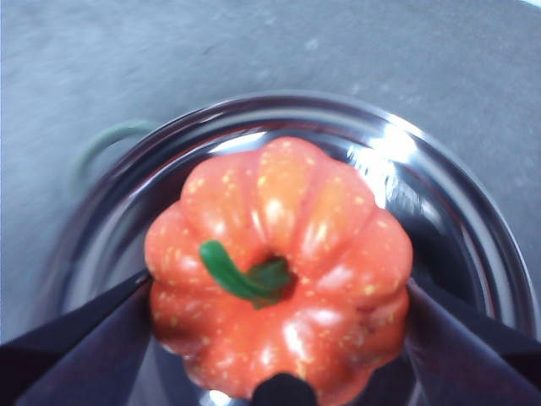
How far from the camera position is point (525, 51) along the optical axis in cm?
41.8

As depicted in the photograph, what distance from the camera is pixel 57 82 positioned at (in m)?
0.432

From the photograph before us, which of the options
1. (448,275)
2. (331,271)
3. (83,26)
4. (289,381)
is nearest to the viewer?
(289,381)

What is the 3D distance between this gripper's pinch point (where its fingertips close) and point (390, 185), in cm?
10.5

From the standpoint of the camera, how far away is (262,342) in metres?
0.103

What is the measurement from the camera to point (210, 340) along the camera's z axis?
0.353 feet

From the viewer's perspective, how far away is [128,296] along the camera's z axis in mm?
108

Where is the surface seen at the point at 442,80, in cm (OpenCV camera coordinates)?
(17.5, -12.8, 40.5)

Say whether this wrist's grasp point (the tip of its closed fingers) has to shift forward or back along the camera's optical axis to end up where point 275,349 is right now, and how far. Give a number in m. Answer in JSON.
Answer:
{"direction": "back", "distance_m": 0.033}

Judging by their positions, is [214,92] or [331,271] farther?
[214,92]

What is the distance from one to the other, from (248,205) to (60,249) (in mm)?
142

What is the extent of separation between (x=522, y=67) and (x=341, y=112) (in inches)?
12.20

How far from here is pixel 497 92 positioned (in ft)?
1.295

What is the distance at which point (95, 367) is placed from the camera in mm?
94

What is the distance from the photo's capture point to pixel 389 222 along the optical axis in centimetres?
11.3

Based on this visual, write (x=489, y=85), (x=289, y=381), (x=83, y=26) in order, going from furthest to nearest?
(x=83, y=26) > (x=489, y=85) > (x=289, y=381)

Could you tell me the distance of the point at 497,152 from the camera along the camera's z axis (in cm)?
36.3

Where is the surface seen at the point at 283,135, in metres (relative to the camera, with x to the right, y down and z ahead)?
(0.004, -0.038, 0.217)

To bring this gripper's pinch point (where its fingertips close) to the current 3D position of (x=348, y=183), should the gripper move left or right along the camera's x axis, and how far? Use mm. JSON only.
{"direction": "right", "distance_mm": 21}

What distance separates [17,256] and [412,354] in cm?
35.2

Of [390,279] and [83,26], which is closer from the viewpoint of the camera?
[390,279]

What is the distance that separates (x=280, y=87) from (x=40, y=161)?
0.257 meters

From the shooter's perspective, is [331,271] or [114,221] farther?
[114,221]

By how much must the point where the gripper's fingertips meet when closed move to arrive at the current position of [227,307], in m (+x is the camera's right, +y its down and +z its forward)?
(-0.014, 0.004, -0.027)

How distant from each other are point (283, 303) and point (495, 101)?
1.255 ft

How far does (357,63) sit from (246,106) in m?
0.249

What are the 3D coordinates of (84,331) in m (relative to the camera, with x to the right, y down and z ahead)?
(-0.044, 0.030, 0.088)
